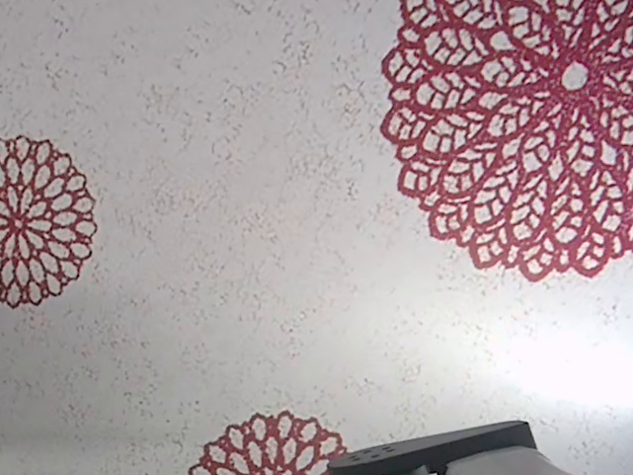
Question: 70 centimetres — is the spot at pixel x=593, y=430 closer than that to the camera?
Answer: No.

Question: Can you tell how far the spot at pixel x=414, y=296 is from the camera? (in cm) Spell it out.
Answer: Eighty-three centimetres.

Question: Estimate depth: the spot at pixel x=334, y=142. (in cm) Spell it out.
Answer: Seventy-eight centimetres.

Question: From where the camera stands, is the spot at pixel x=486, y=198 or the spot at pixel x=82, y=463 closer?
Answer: The spot at pixel x=82, y=463.

